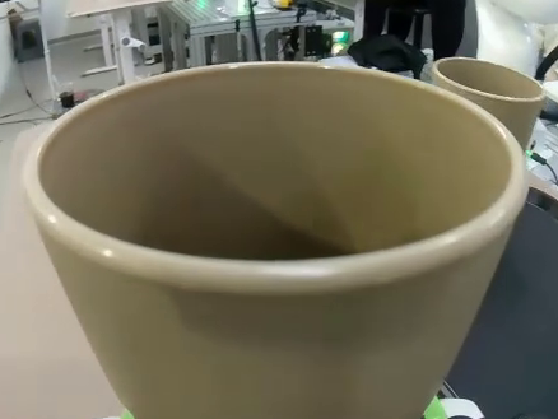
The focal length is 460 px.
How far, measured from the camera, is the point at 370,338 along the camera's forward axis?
0.052m

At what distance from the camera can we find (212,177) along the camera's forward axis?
11.4 centimetres

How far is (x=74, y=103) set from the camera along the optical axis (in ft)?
6.494

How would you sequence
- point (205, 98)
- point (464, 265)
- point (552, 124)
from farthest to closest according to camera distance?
point (552, 124) > point (205, 98) > point (464, 265)

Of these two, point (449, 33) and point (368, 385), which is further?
point (449, 33)

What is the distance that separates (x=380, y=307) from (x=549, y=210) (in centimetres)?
47.0

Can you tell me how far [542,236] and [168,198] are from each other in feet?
1.336

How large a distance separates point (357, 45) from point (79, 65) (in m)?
2.703

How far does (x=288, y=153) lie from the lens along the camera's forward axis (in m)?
0.115

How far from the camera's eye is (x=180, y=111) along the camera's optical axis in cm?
10.3

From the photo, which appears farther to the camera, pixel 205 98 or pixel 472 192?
pixel 205 98

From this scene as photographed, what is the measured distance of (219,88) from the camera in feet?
0.346

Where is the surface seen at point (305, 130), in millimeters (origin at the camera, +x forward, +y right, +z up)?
(111, 6, 19)

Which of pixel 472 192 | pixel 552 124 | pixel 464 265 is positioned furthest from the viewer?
pixel 552 124

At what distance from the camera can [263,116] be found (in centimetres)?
11.0

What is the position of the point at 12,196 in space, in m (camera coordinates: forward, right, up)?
(0.463, -0.301, 0.015)

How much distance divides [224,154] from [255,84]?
1.9cm

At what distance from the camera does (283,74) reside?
0.347 feet

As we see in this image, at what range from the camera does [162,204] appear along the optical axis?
0.356ft

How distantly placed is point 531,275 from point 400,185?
0.324 metres

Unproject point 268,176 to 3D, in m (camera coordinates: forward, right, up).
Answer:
(0.118, -0.003, 0.008)
